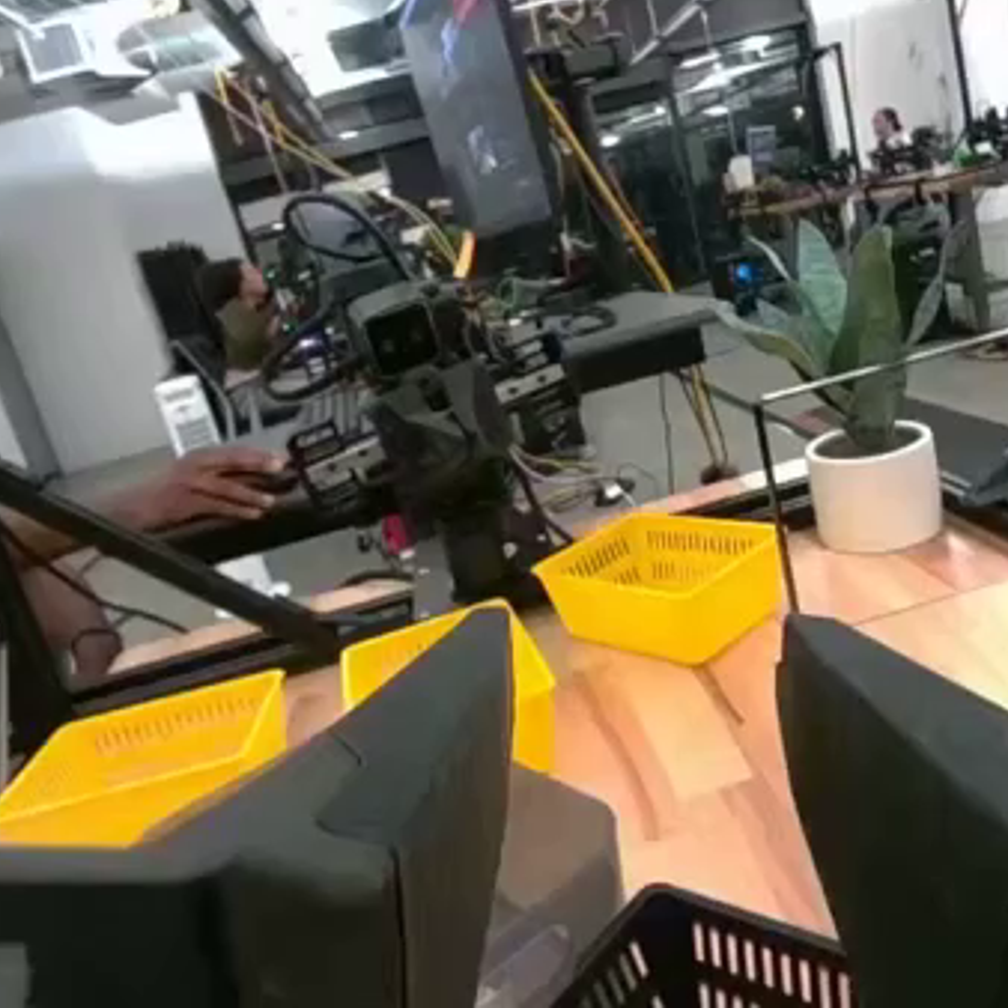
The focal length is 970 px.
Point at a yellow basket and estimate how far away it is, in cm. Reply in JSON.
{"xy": [675, 556], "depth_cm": 76.6}
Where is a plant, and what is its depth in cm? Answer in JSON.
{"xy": [842, 335], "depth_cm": 68.1}
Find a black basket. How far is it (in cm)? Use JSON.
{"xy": [687, 952], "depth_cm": 34.4}
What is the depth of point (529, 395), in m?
0.643
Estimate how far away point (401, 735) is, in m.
0.073
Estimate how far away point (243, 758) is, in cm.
57.6
